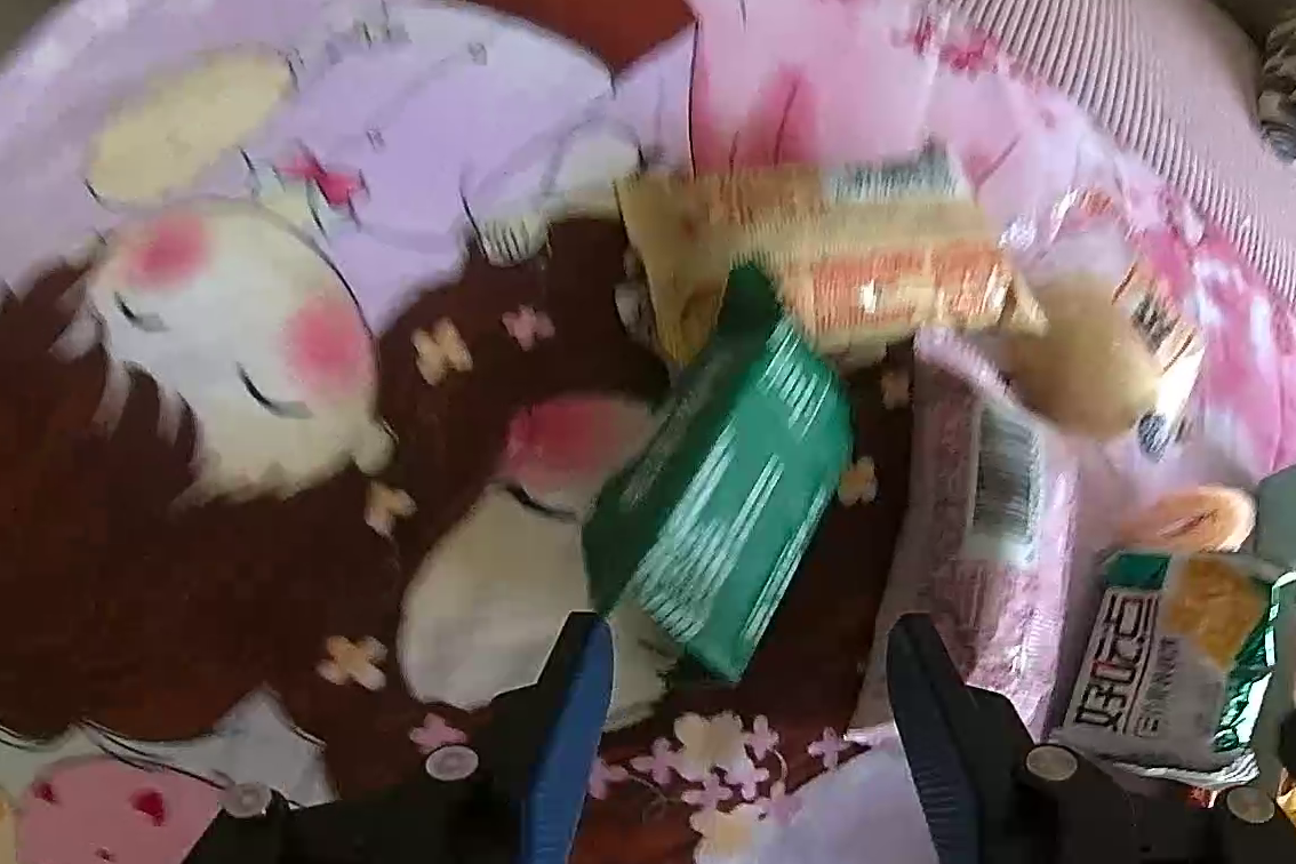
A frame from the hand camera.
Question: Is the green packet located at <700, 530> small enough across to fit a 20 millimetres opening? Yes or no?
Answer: No.

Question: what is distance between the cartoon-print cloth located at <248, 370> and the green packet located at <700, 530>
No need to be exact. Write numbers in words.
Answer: One hundred fourteen millimetres.

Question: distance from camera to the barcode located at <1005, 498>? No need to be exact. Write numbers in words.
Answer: One hundred fifty-eight millimetres.

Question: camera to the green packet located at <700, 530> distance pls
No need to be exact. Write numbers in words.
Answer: One hundred thirty millimetres.

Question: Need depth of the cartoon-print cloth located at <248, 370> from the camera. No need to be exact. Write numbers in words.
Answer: One hundred thirty-five millimetres.

